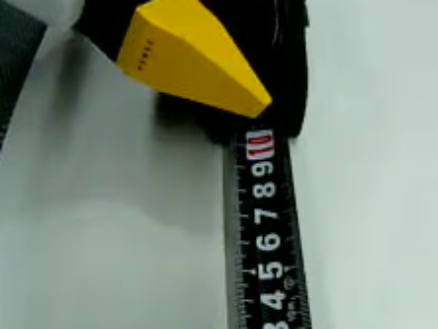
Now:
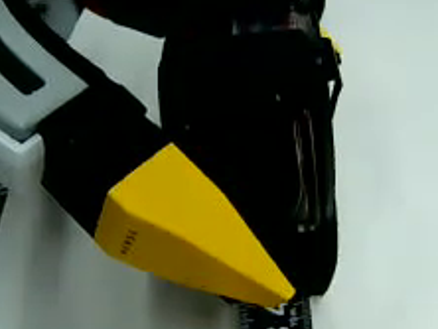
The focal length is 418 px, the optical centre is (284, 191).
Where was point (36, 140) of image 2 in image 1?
out of view
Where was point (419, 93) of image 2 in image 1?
[394, 7]
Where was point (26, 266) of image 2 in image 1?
[40, 148]
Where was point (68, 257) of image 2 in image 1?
[79, 135]
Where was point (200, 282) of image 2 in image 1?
[201, 102]
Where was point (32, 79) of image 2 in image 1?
out of view
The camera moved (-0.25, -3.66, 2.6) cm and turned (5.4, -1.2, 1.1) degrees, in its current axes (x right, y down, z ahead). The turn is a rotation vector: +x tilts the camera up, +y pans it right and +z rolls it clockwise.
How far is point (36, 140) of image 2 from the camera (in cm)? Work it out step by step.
Match in image 1: out of view, so can't triangulate
Depth: about 8.0 cm
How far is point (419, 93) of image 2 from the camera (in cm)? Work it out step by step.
Match in image 1: (394, 7)
Lens distortion: too large to triangulate
Depth: about 19.8 cm
